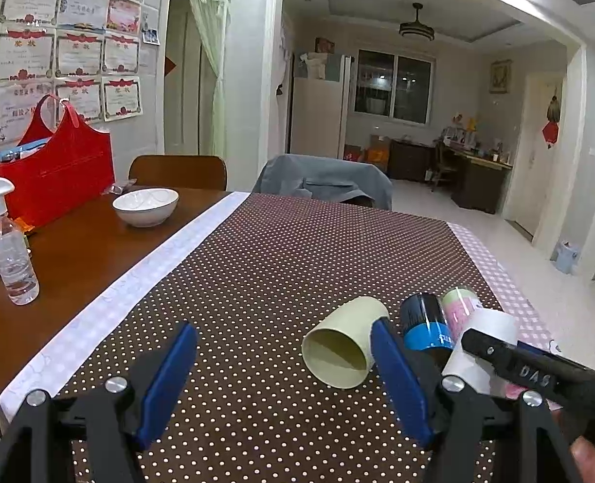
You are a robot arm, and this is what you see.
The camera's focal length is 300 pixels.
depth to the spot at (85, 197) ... 776 mm
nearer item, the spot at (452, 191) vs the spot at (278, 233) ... The spot at (278, 233)
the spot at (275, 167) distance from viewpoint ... 1118 mm
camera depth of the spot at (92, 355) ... 290 mm
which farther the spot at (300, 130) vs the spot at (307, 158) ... The spot at (300, 130)
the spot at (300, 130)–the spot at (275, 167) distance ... 2966 mm
